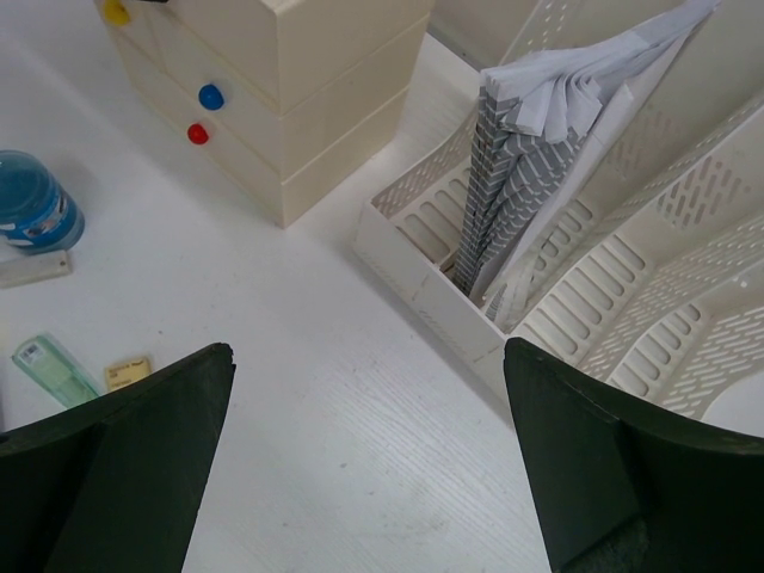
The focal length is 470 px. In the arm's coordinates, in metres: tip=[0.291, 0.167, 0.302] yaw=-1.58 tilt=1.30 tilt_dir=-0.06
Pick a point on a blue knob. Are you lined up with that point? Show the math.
Blue knob: pixel (210, 98)
Spot straight below the gripper: (318, 446)
Gap right in the picture ≈ -0.102 m
Gap up in the picture ≈ 0.239 m
Picture right, in the arm's axes = (cos(yaw), sin(yaw)) = (cos(-1.58), sin(-1.58)) = (-0.009, -1.000)
Picture up, in the arm's axes = (-sin(yaw), cos(yaw)) = (1.000, -0.009)
Move = gap right × picture right + gap up × picture up = -0.102 × (-0.009, -1.000) + 0.239 × (1.000, -0.009) = (0.240, 0.100) m
Goal = tip + move = (0.291, 0.167) + (0.240, 0.100) = (0.531, 0.267) m
Distance to move = √(0.240² + 0.100²) = 0.260 m
Lined up (within 0.02 m)? 0.260 ≥ 0.02, so no
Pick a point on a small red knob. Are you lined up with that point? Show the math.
Small red knob: pixel (197, 134)
Spot straight below the gripper: (318, 446)
Gap right in the picture ≈ -0.128 m
Gap up in the picture ≈ 0.268 m
Picture right, in the arm's axes = (cos(yaw), sin(yaw)) = (cos(-1.58), sin(-1.58)) = (-0.009, -1.000)
Picture up, in the arm's axes = (-sin(yaw), cos(yaw)) = (1.000, -0.009)
Move = gap right × picture right + gap up × picture up = -0.128 × (-0.009, -1.000) + 0.268 × (1.000, -0.009) = (0.269, 0.126) m
Goal = tip + move = (0.291, 0.167) + (0.269, 0.126) = (0.560, 0.293) m
Distance to move = √(0.269² + 0.126²) = 0.297 m
Lined up (within 0.02 m)? 0.297 ≥ 0.02, so no
